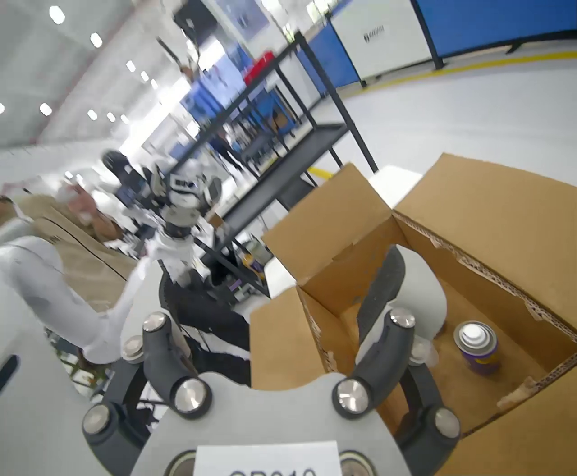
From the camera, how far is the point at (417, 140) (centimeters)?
around 175.6 cm

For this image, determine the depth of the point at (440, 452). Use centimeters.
around 5.8 cm

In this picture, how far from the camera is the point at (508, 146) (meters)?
around 1.163 m

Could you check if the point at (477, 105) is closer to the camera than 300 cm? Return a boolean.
true

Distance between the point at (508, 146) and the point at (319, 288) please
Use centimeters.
around 158.8 cm

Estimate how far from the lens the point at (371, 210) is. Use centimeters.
around 41.0 cm

